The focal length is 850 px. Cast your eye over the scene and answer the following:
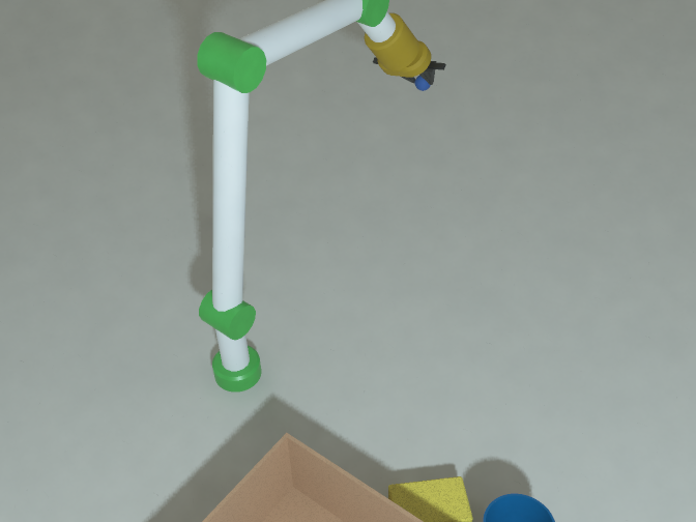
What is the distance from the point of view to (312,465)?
3.539 ft

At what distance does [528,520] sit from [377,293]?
0.481 m

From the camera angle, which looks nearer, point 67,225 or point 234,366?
point 234,366

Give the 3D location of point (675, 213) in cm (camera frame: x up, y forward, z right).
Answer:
(8.4, 154.7, 58.4)

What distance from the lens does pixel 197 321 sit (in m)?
1.384

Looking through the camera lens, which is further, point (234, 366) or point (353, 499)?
point (234, 366)

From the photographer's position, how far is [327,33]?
1.117 metres

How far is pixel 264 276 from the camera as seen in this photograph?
1456 mm

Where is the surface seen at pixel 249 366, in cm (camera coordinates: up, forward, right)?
(-15.8, 127.0, -14.8)

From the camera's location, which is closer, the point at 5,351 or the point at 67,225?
the point at 5,351

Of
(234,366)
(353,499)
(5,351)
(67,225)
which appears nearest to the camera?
(353,499)

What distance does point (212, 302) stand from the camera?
118.8 centimetres

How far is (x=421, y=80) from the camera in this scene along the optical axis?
1.359m

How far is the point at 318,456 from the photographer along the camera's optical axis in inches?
41.57

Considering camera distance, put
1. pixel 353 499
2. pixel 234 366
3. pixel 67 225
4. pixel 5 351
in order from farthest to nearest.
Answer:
pixel 67 225 → pixel 5 351 → pixel 234 366 → pixel 353 499

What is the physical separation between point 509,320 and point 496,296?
5.4 centimetres

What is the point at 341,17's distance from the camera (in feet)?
3.693

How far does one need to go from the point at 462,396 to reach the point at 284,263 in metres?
0.401

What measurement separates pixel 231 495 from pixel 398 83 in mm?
1122

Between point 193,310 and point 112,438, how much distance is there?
266 mm

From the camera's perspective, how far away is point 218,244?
1.117 m

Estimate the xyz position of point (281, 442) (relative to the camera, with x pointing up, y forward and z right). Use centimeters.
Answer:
(-22.9, 107.1, -8.4)

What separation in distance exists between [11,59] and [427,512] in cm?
151.7
